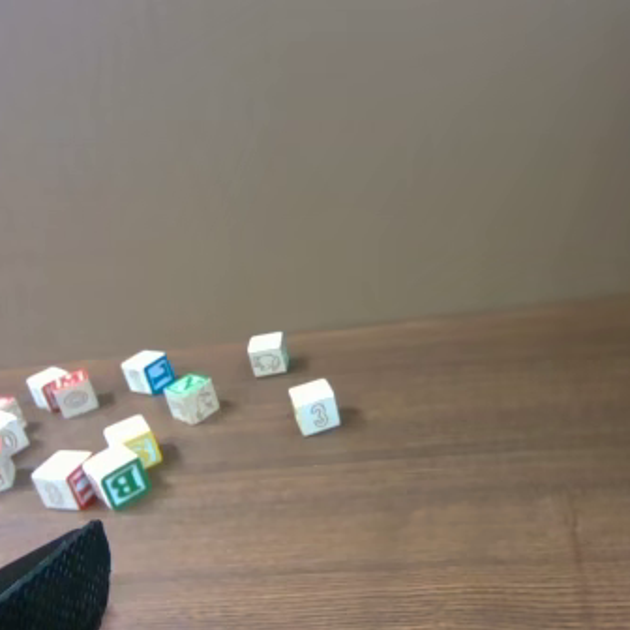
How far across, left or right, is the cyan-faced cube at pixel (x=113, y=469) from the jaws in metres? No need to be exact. 0.20 meters left
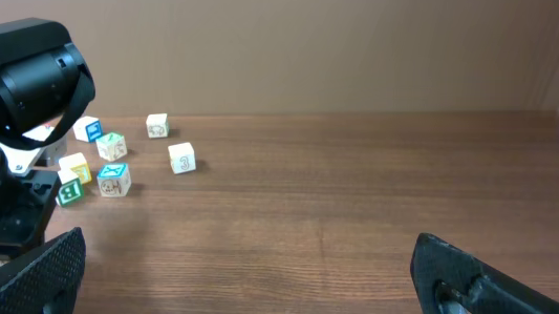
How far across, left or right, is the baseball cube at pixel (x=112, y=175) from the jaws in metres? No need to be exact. 0.17 meters left
